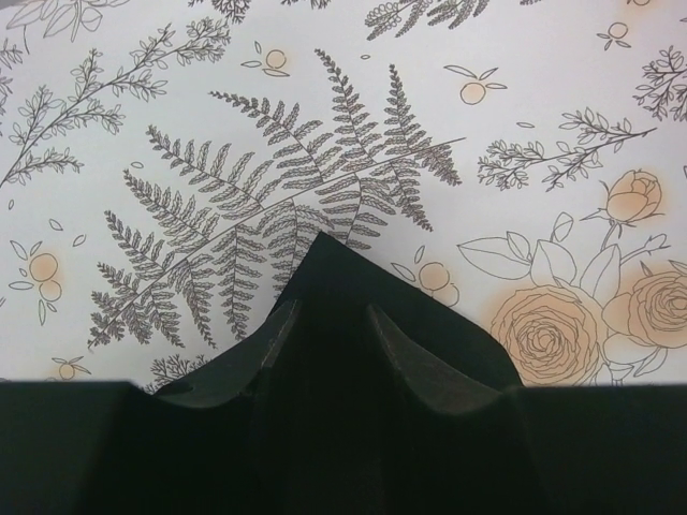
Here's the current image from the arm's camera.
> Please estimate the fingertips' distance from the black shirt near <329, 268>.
0.6 in
